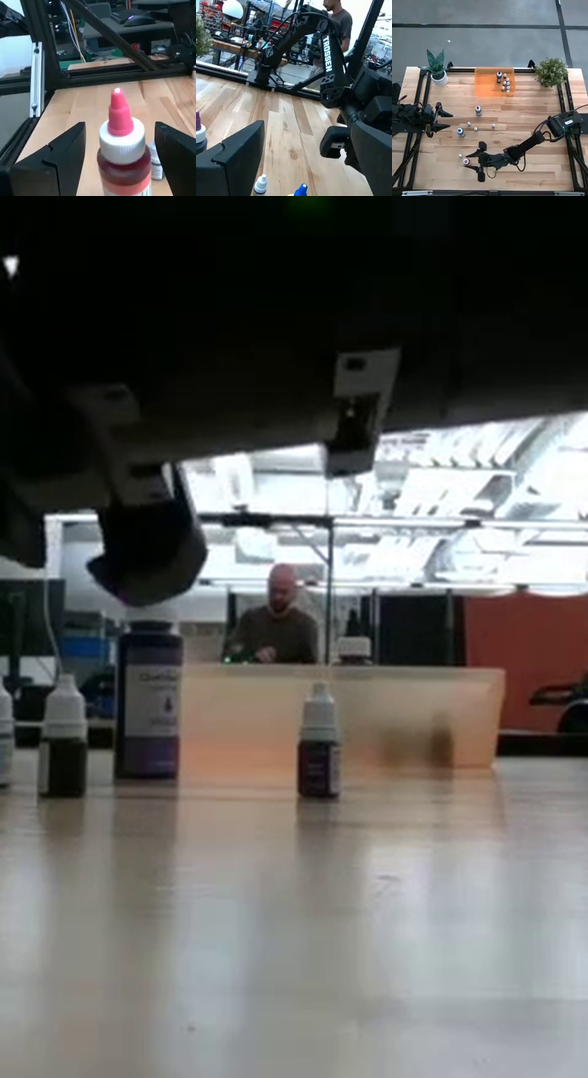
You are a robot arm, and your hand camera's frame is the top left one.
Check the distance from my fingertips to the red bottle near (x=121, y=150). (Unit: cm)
1.8 cm.

